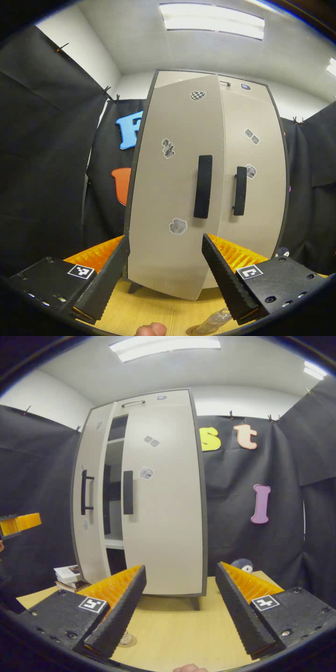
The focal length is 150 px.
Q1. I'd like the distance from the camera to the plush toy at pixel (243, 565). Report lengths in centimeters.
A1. It's 52.7 cm away.

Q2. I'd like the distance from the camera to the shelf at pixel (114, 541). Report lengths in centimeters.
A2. It's 60.1 cm away.

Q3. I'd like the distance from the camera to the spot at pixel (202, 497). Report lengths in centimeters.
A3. It's 44.9 cm away.

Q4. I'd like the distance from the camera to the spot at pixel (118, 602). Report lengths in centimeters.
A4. It's 7.7 cm away.

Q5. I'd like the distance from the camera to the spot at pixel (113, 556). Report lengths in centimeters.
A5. It's 76.8 cm away.

